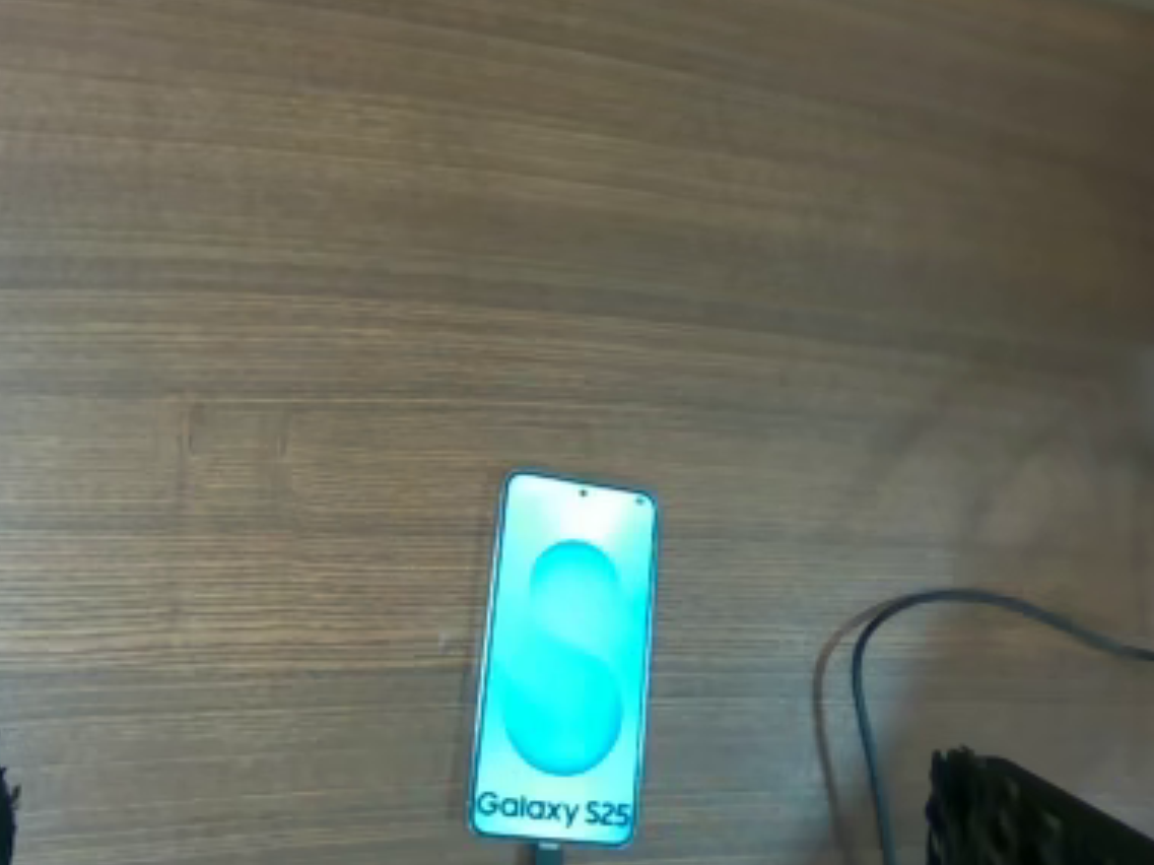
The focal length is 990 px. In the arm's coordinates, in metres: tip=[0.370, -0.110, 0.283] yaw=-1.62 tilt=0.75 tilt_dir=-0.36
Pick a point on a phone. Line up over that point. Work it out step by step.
Phone: at (570, 595)
Going straight down, the gripper lands at: (266, 725)
Error right in the image ~ 0.120 m
Error up in the image ~ 0.053 m
Image right, in the arm's axes = (cos(yaw), sin(yaw)) = (cos(-1.62), sin(-1.62)) = (-0.049, -0.999)
Image up, in the arm's axes = (-sin(yaw), cos(yaw)) = (0.999, -0.049)
Move = error right * image right + error up * image up = 0.120 * (-0.049, -0.999) + 0.053 * (0.999, -0.049) = (0.047, -0.122) m
Target = tip + move = (0.370, -0.110) + (0.047, -0.122) = (0.417, -0.232) m
Length of the move = sqrt(0.047**2 + (-0.122)**2) = 0.131 m
Lined up to begin with (within 0.02 m)? 0.131 >= 0.02, so no
